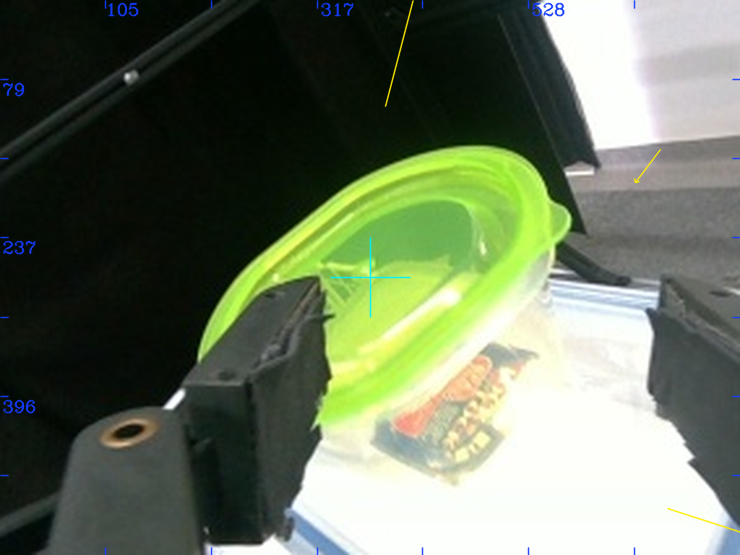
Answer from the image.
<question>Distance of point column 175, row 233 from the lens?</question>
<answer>roughly 1.231 m</answer>
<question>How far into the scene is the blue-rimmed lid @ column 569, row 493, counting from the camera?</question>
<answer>roughly 0.142 m</answer>
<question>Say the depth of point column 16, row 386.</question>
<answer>roughly 1.119 m</answer>
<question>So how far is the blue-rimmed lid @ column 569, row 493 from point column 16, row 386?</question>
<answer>roughly 1.206 m</answer>
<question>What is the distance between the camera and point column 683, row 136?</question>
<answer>roughly 1.569 m</answer>
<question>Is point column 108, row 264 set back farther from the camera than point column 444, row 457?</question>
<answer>yes</answer>
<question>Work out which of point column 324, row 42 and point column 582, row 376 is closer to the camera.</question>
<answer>point column 582, row 376</answer>
